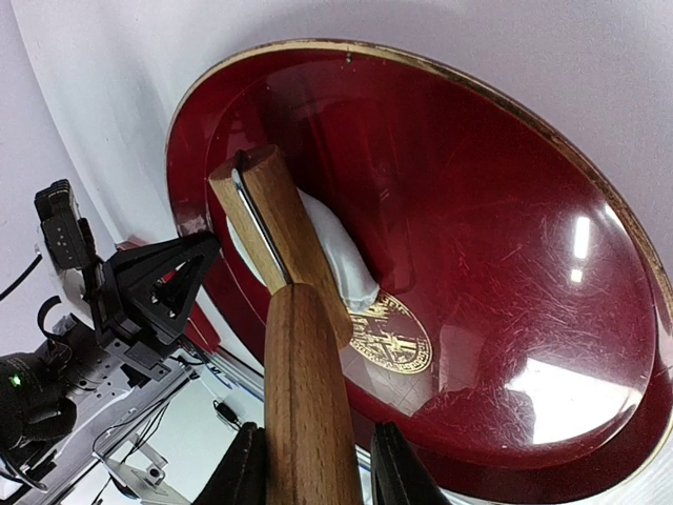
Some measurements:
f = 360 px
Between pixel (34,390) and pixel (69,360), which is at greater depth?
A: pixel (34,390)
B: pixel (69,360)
B

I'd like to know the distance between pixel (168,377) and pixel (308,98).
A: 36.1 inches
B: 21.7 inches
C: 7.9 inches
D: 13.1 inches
A

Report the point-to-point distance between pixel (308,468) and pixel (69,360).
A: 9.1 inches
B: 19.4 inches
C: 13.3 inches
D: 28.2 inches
A

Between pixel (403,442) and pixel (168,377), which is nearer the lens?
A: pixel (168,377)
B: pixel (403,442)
B

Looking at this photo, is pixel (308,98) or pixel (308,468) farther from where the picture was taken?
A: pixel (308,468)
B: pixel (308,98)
B

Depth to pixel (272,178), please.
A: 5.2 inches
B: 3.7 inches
A

